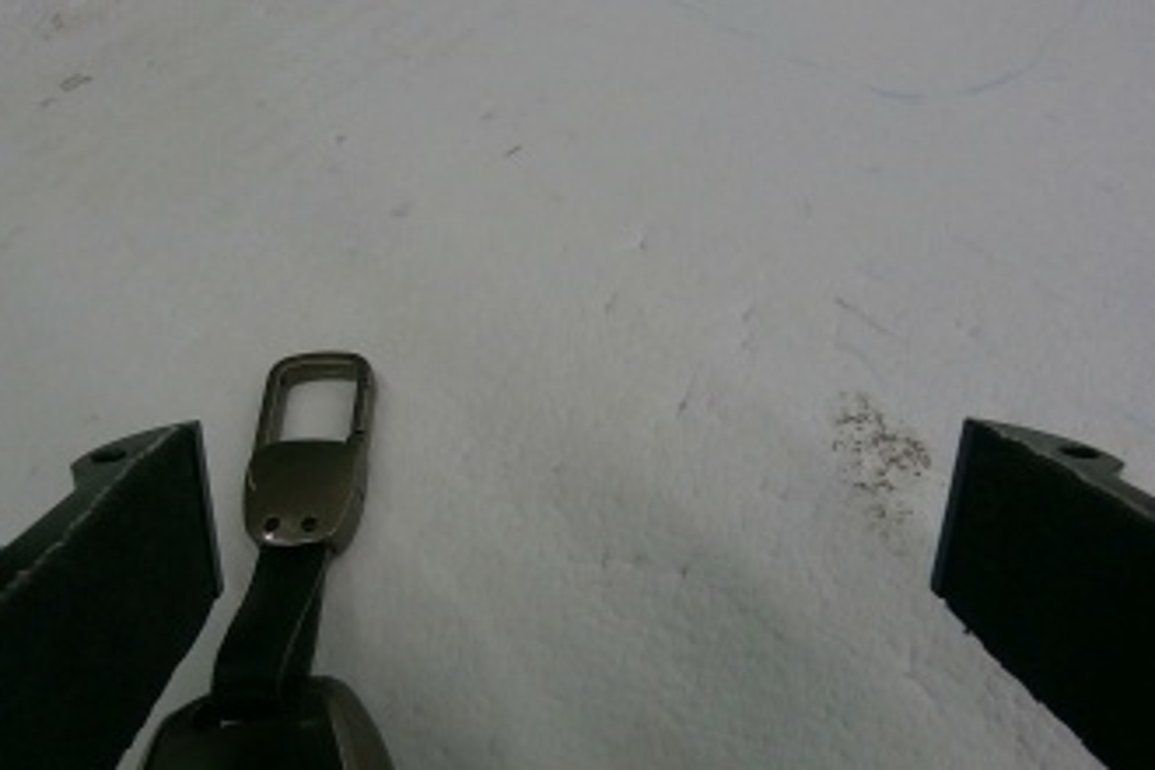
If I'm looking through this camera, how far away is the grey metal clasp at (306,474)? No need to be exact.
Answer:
5 inches
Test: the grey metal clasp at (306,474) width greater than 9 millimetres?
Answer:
Yes
